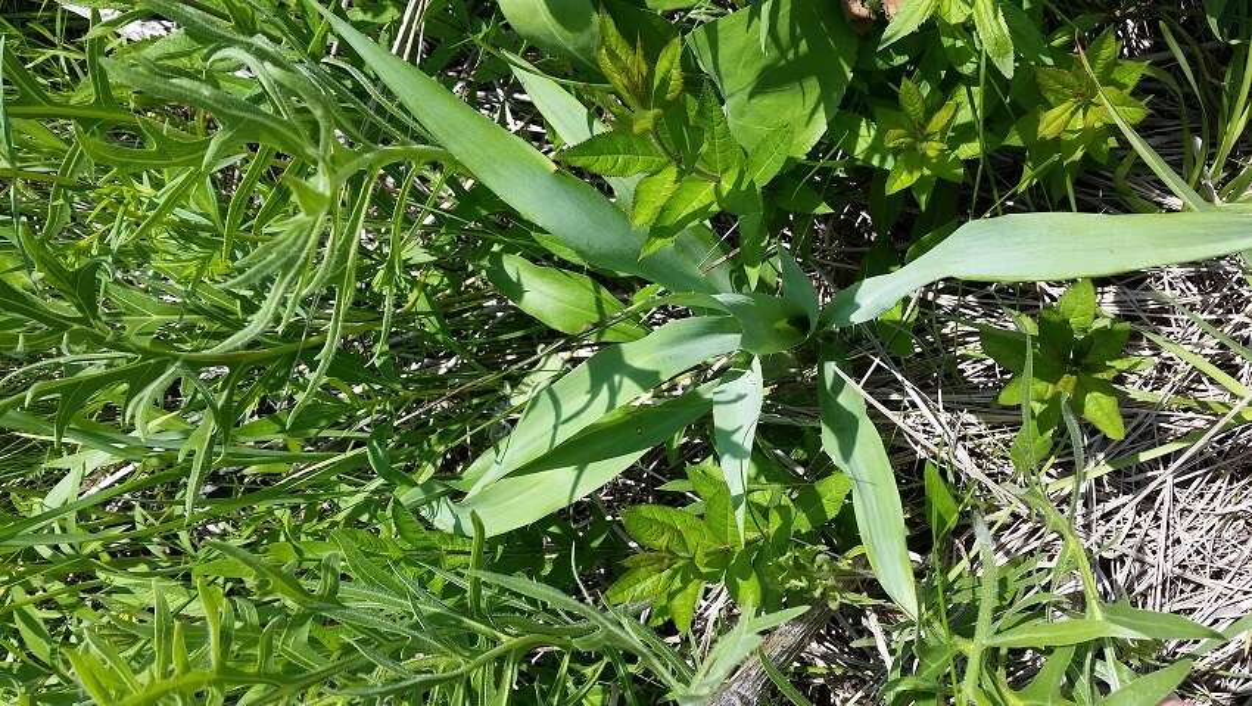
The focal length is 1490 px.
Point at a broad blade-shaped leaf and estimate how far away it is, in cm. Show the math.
Pixel: (570, 467)
Endpoints: (444, 529), (712, 400)
Size in pixels = √((712 − 444)² + (529 − 400)²) = 297 px
True size ≈ 14.2 cm
Distance = focal length × true size ÷ size in pixels = 1490 × 14.2 ÷ 297 = 71.2 cm
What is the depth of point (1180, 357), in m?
0.74
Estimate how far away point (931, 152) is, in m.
0.70
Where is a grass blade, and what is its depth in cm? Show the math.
Pixel: (868, 482)
Endpoints: (824, 353), (912, 615)
Size in pixels = √((912 − 824)² + (615 − 353)²) = 276 px
True size ≈ 12.9 cm
Distance = focal length × true size ÷ size in pixels = 1490 × 12.9 ÷ 276 = 69.6 cm
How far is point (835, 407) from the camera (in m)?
0.72
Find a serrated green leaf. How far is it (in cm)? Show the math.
Pixel: (616, 155)
Endpoints: (557, 155), (667, 158)
Size in pixels = √((667 − 557)² + (158 − 155)²) = 110 px
True size ≈ 4.6 cm
Distance = focal length × true size ÷ size in pixels = 1490 × 4.6 ÷ 110 = 62.3 cm
